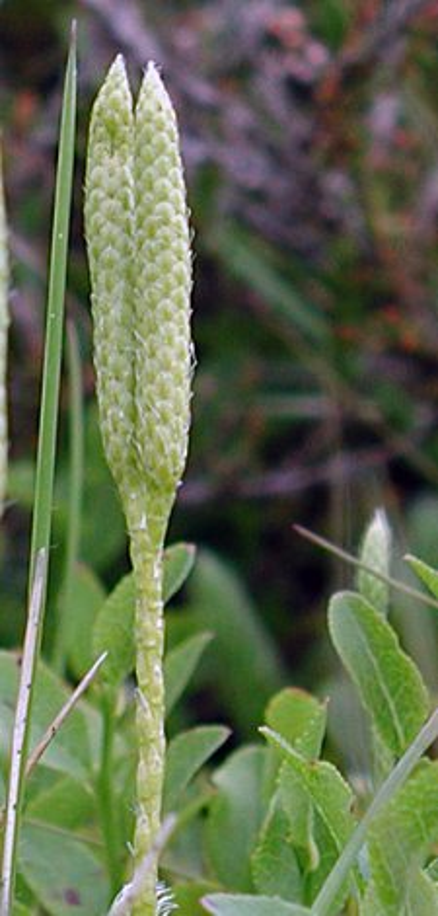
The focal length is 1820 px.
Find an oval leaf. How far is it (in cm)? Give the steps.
Pixel: (378, 669)
Edges: (341, 593), (411, 739)
Size in the image = sqrt((411 - 341)^2 + (739 - 593)^2) = 162 px
Real size: about 1.4 cm
Distance = focal length * real size / size in the image = 1820 * 1.4 / 162 = 15.7 cm
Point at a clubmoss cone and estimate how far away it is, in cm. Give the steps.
Pixel: (162, 291)
Edges: (150, 65), (166, 497)
Size in the image = sqrt((166 - 150)^2 + (497 - 65)^2) = 432 px
Real size: about 3.4 cm
Distance = focal length * real size / size in the image = 1820 * 3.4 / 432 = 14.3 cm
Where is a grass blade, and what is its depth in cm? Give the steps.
Pixel: (53, 322)
Edges: (30, 579), (73, 34)
Size in the image = sqrt((73 - 30)^2 + (579 - 34)^2) = 547 px
Real size: about 4.3 cm
Distance = focal length * real size / size in the image = 1820 * 4.3 / 547 = 14.3 cm
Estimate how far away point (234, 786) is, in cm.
18.6
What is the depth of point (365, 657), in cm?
16.0
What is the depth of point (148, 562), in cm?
14.4
